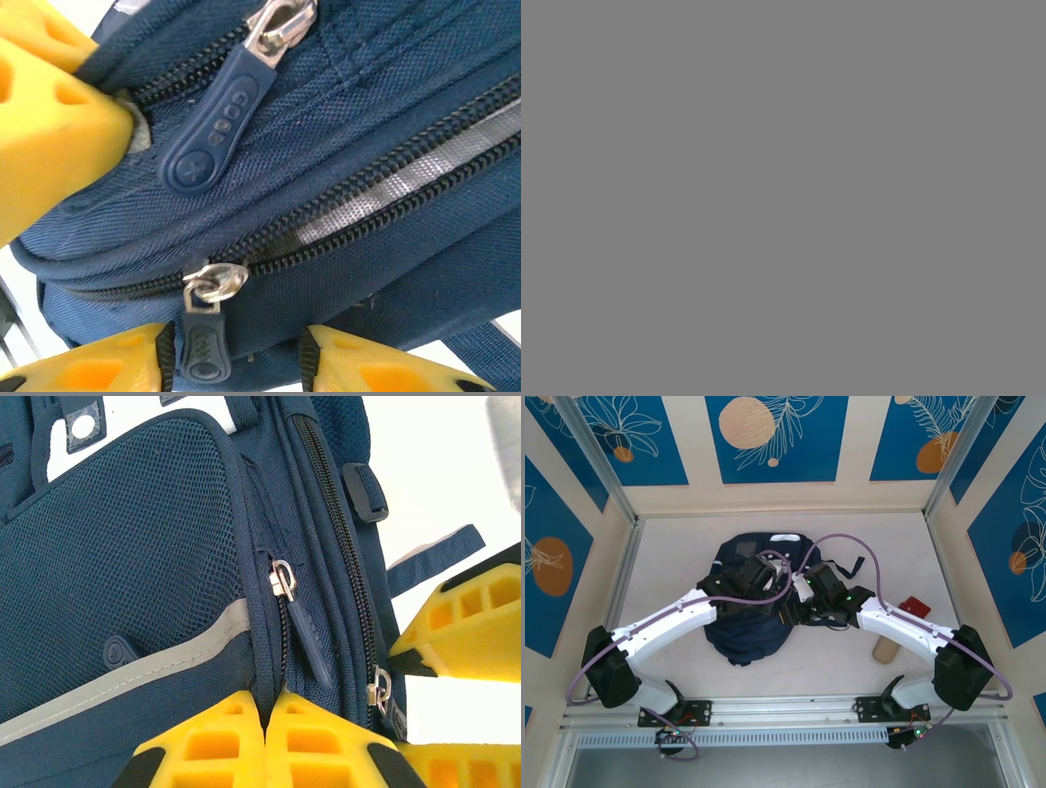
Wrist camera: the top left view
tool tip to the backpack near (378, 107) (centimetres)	6.6
